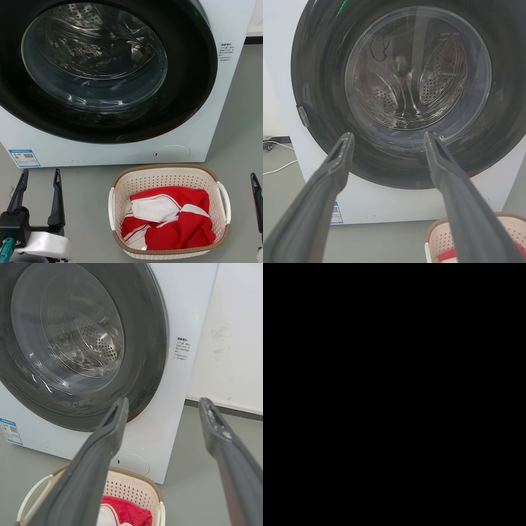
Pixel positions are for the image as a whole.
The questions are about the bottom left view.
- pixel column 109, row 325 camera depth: 18 inches
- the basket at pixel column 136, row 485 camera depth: 21 inches
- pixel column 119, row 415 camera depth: 4 inches
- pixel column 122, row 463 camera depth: 25 inches
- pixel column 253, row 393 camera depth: 38 inches
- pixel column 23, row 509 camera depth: 17 inches
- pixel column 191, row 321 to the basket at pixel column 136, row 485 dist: 18 inches
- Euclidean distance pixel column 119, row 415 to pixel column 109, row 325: 16 inches
